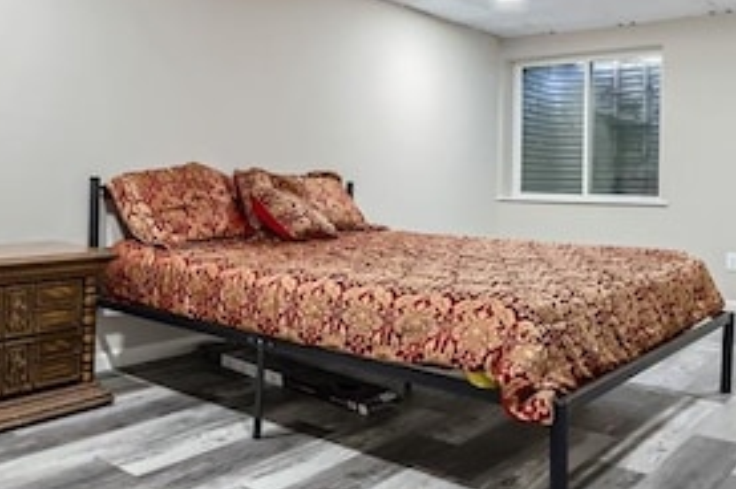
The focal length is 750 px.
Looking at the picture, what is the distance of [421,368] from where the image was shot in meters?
2.53

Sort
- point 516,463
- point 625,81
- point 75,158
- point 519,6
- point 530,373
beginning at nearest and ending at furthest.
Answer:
point 530,373
point 516,463
point 75,158
point 519,6
point 625,81

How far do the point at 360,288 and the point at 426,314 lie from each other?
0.99 ft

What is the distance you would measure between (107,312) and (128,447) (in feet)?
3.82

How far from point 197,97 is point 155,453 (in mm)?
2153

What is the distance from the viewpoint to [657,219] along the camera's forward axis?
6.59m

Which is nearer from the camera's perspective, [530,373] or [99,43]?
[530,373]

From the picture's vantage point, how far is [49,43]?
3289 mm

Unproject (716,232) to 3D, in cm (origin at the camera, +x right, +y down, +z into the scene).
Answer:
(258, -13, 634)

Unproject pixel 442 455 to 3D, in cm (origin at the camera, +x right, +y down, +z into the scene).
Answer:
(24, 76, 291)

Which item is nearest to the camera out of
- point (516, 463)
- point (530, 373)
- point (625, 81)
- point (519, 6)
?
point (530, 373)

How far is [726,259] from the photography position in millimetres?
6300

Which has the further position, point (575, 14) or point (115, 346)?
point (575, 14)

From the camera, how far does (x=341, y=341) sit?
2.71 metres

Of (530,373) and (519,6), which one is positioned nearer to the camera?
(530,373)

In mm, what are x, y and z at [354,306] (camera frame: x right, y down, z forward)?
(-66, 212, 2693)

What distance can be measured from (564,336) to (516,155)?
5.03 m

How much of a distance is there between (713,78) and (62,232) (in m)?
5.08

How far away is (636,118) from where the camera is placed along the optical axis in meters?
6.79

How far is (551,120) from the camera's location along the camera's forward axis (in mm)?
7213

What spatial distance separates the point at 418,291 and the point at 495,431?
878mm

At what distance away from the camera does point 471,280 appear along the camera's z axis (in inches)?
113

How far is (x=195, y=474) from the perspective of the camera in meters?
2.54
